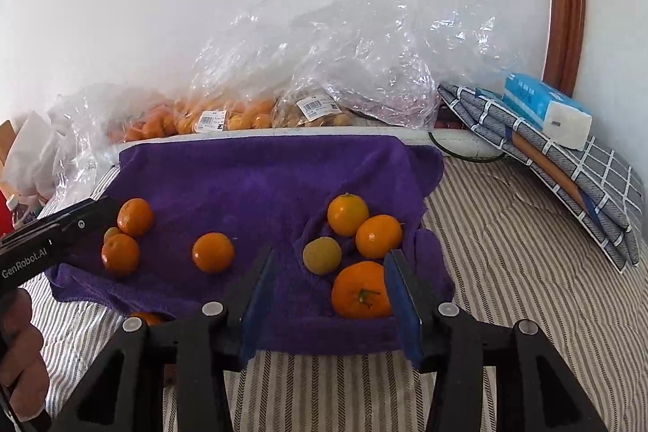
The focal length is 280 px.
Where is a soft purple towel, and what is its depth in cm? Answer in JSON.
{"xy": [257, 175], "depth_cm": 29.2}
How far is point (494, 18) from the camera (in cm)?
36.6
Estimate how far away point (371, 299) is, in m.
0.15
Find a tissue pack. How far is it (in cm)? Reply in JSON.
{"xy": [546, 104], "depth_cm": 25.9}
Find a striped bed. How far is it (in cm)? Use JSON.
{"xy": [528, 285], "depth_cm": 17.6}
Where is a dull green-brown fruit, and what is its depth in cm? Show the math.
Position in the image: (321, 255)
Edge pixels: (305, 265), (340, 247)
Size in the image = √((340 − 305)² + (265 − 247)²) = 39 px
True size ≈ 2.8 cm
Distance from the camera = focal length × true size / size in the image = 280 × 2.8 / 39 = 20.1 cm
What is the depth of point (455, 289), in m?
0.18
